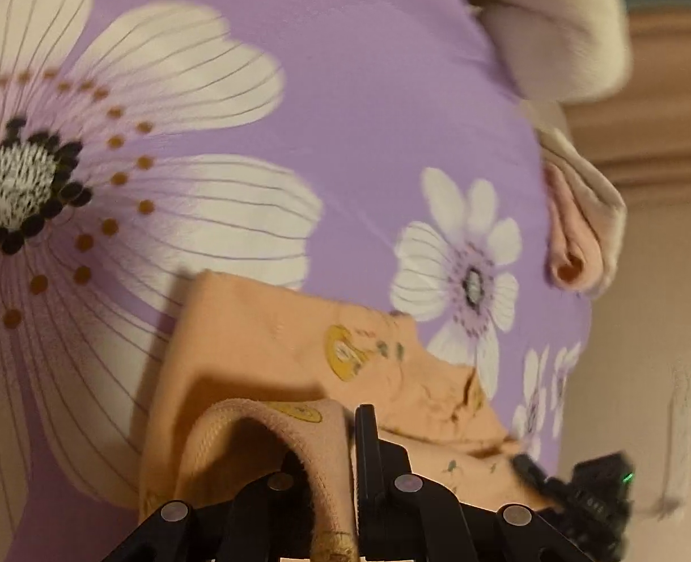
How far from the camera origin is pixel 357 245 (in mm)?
172

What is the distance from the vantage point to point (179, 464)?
0.080 m

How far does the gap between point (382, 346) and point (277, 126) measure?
4.43 inches

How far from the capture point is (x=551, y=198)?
0.454 metres

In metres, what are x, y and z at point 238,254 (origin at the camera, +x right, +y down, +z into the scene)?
(-0.037, -0.010, 0.118)

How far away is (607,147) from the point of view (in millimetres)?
1013

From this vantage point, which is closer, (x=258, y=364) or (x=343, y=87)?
(x=258, y=364)

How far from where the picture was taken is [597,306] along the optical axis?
107.2 cm

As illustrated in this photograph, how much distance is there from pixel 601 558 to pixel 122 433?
1.264 feet

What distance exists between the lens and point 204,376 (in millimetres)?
94

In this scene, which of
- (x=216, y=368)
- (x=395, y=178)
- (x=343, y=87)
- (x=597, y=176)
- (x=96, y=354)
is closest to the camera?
(x=96, y=354)

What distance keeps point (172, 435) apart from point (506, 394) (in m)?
0.347

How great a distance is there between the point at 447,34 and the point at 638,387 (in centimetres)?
121.3

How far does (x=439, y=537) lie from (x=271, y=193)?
12.6 centimetres

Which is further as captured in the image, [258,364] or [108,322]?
[258,364]

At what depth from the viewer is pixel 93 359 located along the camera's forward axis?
7.5 cm

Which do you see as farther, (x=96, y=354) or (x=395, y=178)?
(x=395, y=178)

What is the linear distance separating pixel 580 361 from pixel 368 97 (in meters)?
1.226

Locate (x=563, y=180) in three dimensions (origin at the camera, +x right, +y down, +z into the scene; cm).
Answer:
(33.3, -16.6, 45.1)

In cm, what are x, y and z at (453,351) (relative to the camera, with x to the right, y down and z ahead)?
(8.0, 5.1, 24.5)

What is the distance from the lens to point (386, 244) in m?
0.193

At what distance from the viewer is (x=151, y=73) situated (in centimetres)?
9.6

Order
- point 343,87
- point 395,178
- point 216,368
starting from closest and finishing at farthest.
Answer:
point 216,368 → point 343,87 → point 395,178
